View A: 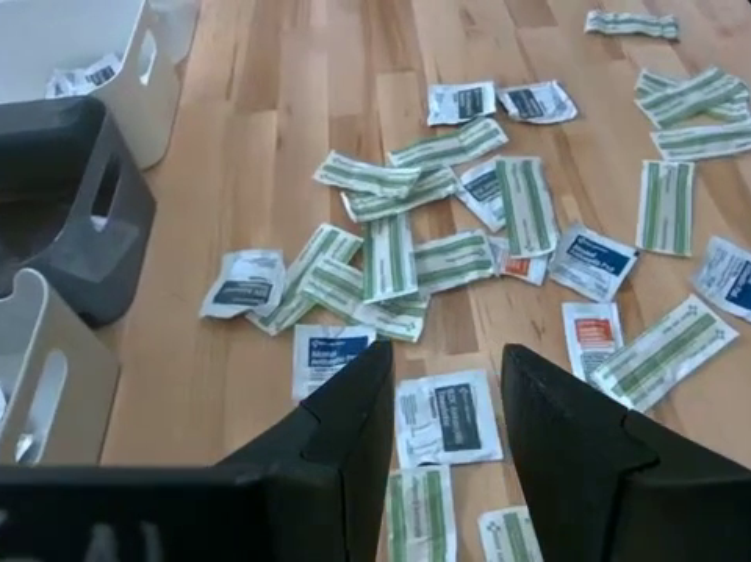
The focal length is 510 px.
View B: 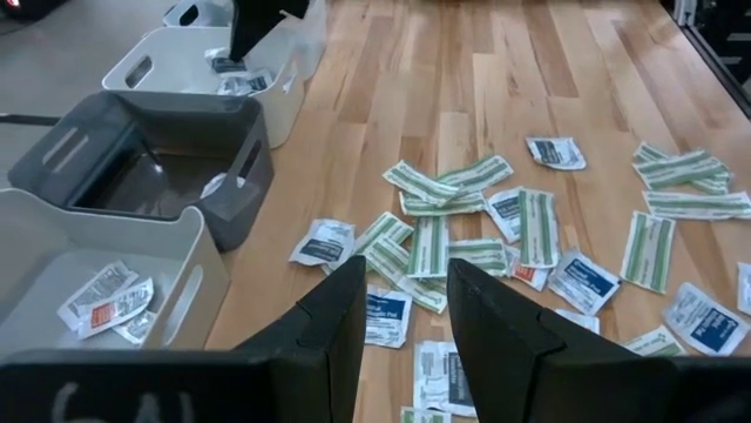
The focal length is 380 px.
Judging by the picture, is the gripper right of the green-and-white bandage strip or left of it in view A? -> left
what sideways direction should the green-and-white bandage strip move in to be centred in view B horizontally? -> left
